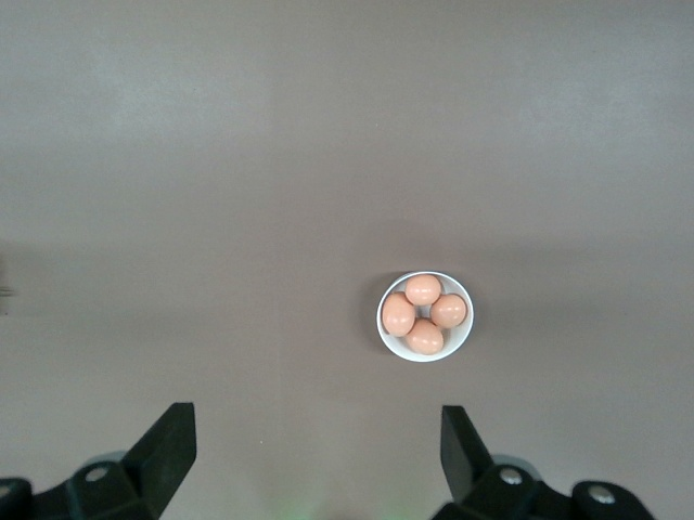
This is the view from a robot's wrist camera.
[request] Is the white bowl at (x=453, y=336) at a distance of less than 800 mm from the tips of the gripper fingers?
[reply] yep
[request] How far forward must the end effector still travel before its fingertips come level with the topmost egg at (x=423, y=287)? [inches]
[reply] The topmost egg at (x=423, y=287): 13.4 in.
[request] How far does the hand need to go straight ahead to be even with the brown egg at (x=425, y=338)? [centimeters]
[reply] That'd be 33.7 cm.
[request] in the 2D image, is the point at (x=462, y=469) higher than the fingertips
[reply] Nope.
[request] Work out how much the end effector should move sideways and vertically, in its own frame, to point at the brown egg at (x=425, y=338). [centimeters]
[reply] To center the brown egg at (x=425, y=338) on the tool axis, the gripper moves 10.6 cm right and 7.3 cm down.
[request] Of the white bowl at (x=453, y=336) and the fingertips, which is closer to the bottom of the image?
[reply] The fingertips are closer to the bottom edge than the white bowl at (x=453, y=336).
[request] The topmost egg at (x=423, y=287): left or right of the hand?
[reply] Right, I think.
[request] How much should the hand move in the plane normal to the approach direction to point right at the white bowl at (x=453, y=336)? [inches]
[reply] Move the gripper 5.7 in right and 3.0 in down.
